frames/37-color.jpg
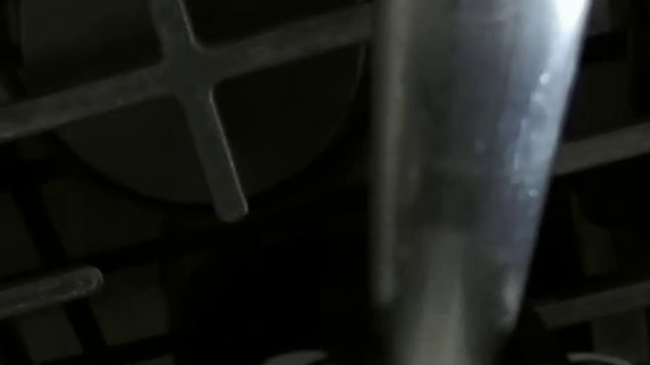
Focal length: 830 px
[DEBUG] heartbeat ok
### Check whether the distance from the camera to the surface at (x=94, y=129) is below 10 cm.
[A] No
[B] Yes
A

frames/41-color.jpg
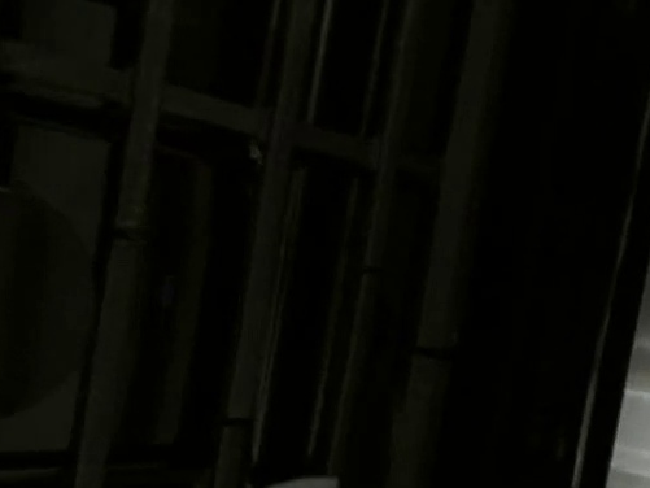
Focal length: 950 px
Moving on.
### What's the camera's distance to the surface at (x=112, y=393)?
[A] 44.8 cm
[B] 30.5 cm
B

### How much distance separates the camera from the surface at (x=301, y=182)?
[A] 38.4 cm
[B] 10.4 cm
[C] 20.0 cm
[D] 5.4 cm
A

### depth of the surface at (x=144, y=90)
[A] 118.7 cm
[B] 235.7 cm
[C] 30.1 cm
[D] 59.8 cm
C

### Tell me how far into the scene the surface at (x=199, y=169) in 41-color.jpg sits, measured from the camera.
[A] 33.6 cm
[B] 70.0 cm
A

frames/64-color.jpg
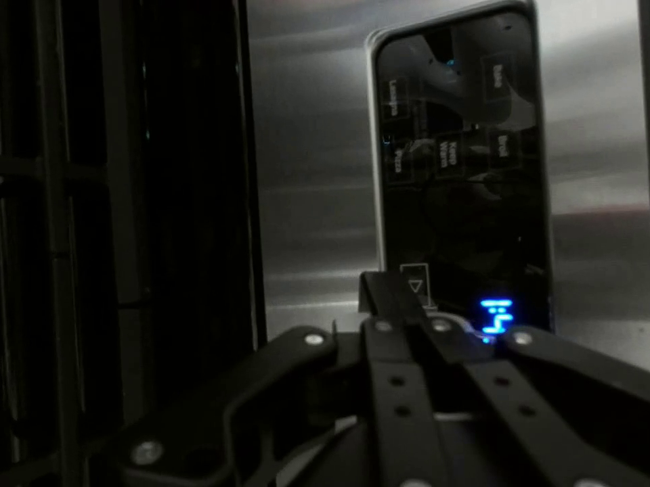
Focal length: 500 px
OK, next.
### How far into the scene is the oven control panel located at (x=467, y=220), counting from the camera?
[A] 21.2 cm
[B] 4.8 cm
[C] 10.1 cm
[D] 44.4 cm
A

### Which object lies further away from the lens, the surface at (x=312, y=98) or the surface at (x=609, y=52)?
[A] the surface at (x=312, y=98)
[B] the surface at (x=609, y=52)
A

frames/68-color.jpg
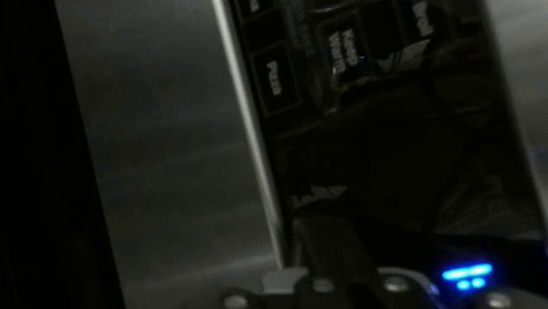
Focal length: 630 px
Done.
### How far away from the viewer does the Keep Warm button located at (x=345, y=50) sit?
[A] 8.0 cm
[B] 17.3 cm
B

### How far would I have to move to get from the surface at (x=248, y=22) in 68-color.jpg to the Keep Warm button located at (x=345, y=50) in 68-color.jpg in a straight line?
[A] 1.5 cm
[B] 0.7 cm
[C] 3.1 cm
C

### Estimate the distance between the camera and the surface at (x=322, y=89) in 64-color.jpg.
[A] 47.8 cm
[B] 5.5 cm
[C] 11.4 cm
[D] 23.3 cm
D

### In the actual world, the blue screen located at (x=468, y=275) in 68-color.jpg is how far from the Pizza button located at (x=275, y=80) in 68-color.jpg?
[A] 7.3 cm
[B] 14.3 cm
A

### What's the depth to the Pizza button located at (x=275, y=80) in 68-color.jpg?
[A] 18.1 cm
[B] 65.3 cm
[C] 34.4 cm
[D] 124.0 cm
A

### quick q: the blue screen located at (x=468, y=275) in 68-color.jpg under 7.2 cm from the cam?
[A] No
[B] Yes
A

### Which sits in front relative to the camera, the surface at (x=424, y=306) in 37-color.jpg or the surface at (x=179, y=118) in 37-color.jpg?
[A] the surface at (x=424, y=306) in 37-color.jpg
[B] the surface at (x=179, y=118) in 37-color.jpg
A

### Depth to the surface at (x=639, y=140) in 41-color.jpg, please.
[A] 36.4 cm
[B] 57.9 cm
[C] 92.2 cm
A

